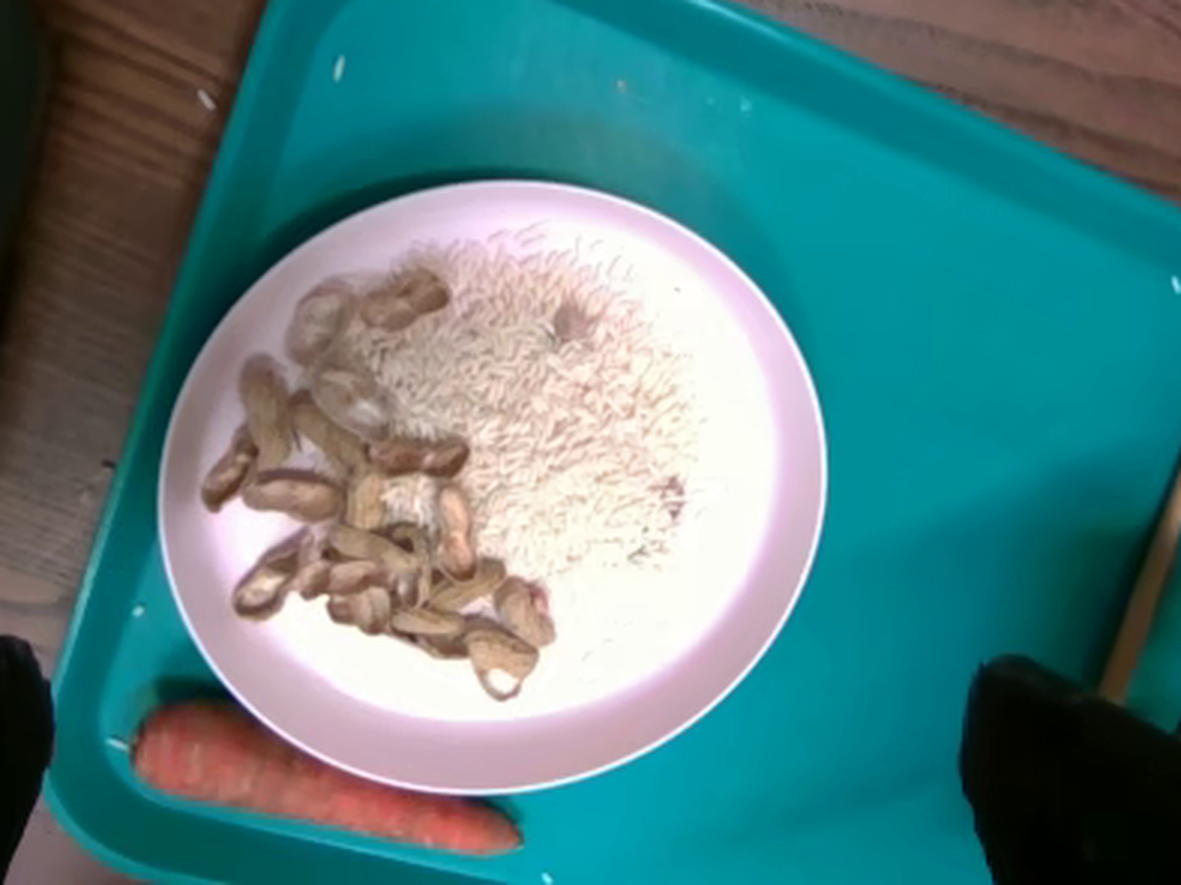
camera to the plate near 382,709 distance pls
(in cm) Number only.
29.7

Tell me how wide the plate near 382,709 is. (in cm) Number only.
18.6

